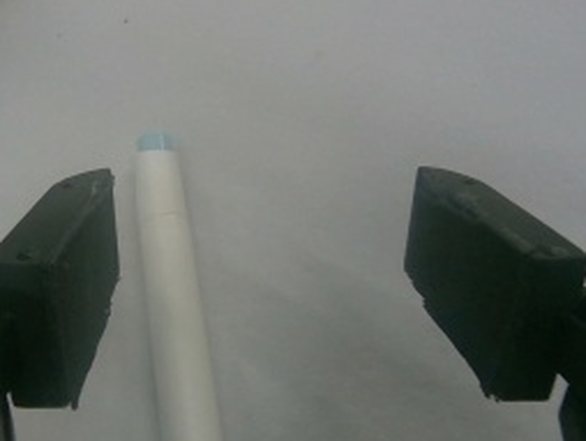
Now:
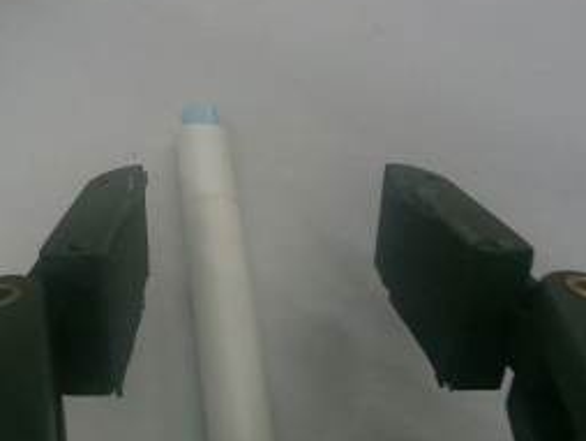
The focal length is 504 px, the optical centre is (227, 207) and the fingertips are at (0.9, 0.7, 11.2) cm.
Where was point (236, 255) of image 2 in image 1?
[186, 270]
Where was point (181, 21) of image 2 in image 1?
[140, 57]
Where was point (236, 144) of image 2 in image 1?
[190, 167]
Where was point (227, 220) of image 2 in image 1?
[178, 237]
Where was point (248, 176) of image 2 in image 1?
[199, 196]
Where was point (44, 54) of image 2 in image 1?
[16, 93]
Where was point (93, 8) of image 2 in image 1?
[60, 49]
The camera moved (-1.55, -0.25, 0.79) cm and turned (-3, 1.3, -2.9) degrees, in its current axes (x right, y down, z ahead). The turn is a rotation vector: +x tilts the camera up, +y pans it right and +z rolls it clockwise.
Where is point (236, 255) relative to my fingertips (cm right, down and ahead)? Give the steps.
In image 1: (186, 270)
Lens distortion: small
Without the rotation = (186, 270) rotated by (3, -1.3, 2.9) degrees = (172, 241)
Shift in x = 172 - 236 = -64 px
Pixels from centre = 172 - 227 = -55 px
Depth = (focal length * move right - pixels from centre * move ahead) / shift = (504 * (-1.55) - (-55) * 0.79) / (-64) = (-781.2 - (-43.45)) / (-64) = -737.75 / (-64) = 11.5 cm
Right of the camera = (x - centre x) * depth / focal length = (236 - 227) * 11.5 / 504 = 0.2 cm
Down from the camera = (y - centre y) * depth / focal length = (255 - 207) * 11.5 / 504 = 1.1 cm
From the fingertips = (right, down, depth) - fingertips = (0.2, 1.1, 11.5) - (0.9, 0.7, 11.2) = (-0.7, 0.4, 0.3) cm
Would closing now pinch that exact spot? yes
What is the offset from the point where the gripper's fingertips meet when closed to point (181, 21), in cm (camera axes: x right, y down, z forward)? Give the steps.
In image 1: (140, 57)
Lens distortion: small
Without the rotation = (140, 57) rotated by (3, -1.3, 2.9) degrees = (135, 22)
Shift in x = 135 - 181 = -46 px
Pixels from centre = 135 - 227 = -92 px
Depth = (focal length * move right - pixels from centre * move ahead) / shift = (504 * (-1.55) - (-92) * 0.79) / (-46) = (-781.2 - (-72.68)) / (-46) = -708.52 / (-46) = 15.4 cm
Right of the camera = (x - centre x) * depth / focal length = (181 - 227) * 15.4 / 504 = -1.4 cm
Down from the camera = (y - centre y) * depth / focal length = (21 - 207) * 15.4 / 504 = -5.7 cm
From the fingertips = (right, down, depth) - fingertips = (-1.4, -5.7, 15.4) - (0.9, 0.7, 11.2) = (-2.3, -6.4, 4.2) cm
Would closing now pinch that exact spot? no
